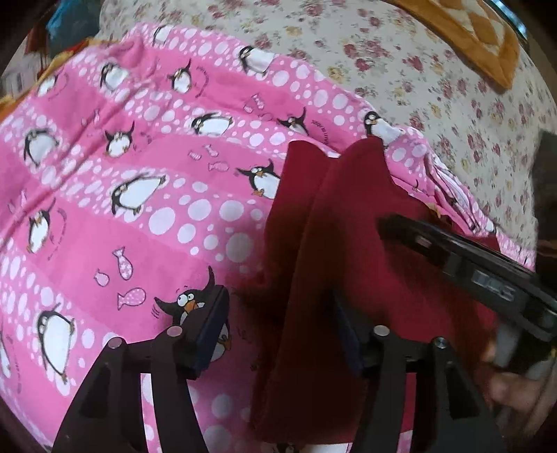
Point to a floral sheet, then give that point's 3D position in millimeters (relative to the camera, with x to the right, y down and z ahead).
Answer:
[383, 70], at (153, -238, 216)

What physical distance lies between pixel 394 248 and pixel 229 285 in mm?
119

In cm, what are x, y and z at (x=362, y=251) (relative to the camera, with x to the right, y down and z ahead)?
(5.4, 1.1, 13.0)

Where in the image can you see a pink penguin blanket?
(139,227)

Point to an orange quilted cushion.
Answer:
[480,31]

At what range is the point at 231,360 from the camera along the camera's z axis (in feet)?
0.345

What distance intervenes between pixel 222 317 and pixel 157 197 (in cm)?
11.1

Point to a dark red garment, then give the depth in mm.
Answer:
[348, 208], 138 mm

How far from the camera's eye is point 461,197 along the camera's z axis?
240mm

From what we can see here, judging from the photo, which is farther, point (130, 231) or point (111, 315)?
point (130, 231)

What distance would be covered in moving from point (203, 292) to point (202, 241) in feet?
0.122

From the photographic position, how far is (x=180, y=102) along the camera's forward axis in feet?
0.753

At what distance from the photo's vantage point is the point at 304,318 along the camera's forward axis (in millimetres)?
106

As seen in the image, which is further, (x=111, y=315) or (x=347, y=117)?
(x=347, y=117)

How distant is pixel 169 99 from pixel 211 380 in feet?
1.024

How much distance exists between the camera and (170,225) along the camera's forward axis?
0.464 ft

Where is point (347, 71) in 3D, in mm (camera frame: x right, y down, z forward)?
(97, -229, 227)

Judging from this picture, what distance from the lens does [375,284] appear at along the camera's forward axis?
12.5 cm

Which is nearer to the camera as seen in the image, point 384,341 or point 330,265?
point 384,341

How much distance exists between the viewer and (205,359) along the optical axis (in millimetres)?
72

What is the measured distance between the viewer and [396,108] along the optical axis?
0.235 metres
